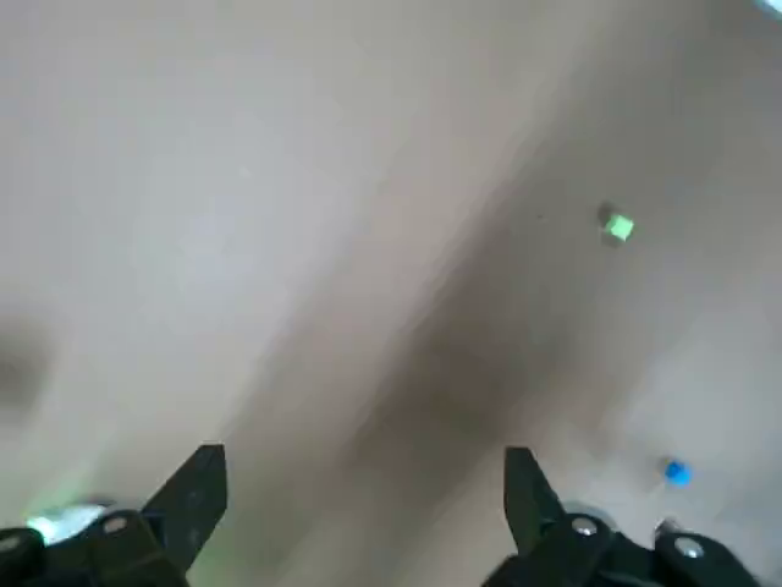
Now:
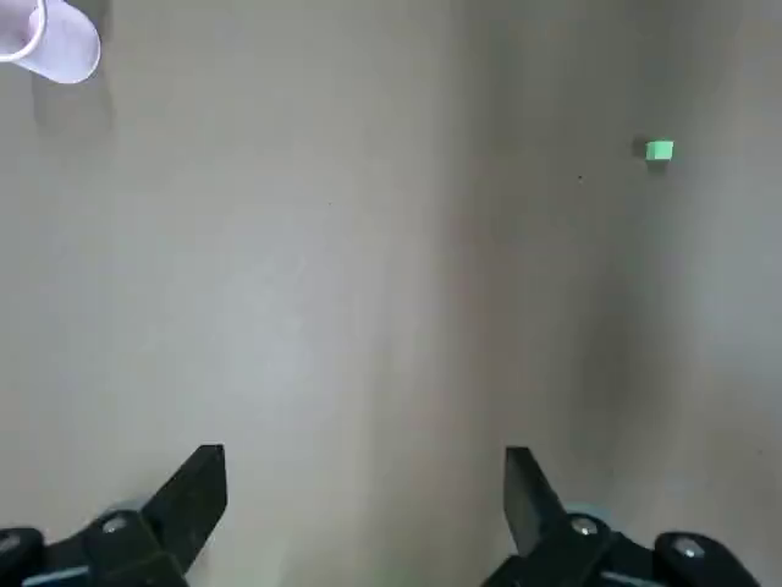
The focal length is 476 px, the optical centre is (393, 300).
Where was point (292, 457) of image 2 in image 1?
[167, 366]
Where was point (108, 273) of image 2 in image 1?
[42, 112]
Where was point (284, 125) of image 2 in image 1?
[275, 38]
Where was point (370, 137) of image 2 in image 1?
[355, 87]
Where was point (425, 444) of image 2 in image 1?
[299, 401]
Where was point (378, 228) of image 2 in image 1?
[330, 178]
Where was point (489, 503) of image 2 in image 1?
[338, 477]
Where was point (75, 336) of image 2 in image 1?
out of view
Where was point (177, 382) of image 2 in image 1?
[78, 250]
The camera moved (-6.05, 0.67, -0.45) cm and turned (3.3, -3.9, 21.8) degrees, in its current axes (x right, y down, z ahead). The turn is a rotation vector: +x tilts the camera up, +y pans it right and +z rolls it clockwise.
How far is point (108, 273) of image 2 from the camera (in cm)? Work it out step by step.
Same point in image 1: (42, 112)
Lens distortion: small
Without the rotation = (42, 112) rotated by (-3.3, 3.9, -21.8) degrees = (57, 279)
Disparity in x = 57 − 108 = -51 px
Pixels from centre = 57 − 393 = -336 px
Depth = (focal length × move right − pixels from centre × move ahead) / disparity = (476 × (-6.05) − (-336) × (-0.45)) / (-51) = (-2879.8 − 151.2) / (-51) = -3031 / (-51) = 59.4 cm
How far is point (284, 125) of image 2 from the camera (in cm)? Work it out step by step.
Same point in image 1: (275, 38)
Lens distortion: small
Without the rotation = (275, 38) rotated by (-3.3, 3.9, -21.8) degrees = (231, 130)
Disparity in x = 231 − 284 = -53 px
Pixels from centre = 231 − 393 = -162 px
Depth = (focal length × move right − pixels from centre × move ahead) / disparity = (476 × (-6.05) − (-162) × (-0.45)) / (-53) = (-2879.8 − 72.9) / (-53) = -2952.7 / (-53) = 55.7 cm
